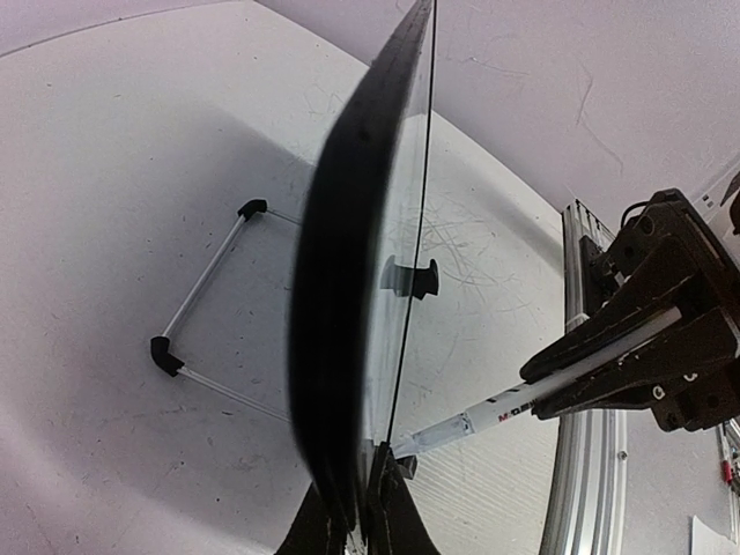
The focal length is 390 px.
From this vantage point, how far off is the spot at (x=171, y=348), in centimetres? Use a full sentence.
Relative to the camera, the spot at (x=171, y=348) sits at a depth of 21.7 cm.
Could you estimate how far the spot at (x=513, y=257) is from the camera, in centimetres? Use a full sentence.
The z-distance from the camera to the spot at (x=513, y=257) is 46.9 cm.
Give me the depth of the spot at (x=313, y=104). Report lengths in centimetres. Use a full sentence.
The distance from the camera to the spot at (x=313, y=104) is 46.2 cm.
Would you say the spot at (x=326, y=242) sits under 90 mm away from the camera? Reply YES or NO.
YES
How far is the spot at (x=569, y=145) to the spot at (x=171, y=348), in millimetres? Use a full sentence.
In the real scene, the spot at (x=569, y=145) and the spot at (x=171, y=348) are separated by 668 mm, point to point.
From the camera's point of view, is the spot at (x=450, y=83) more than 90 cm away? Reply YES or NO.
NO
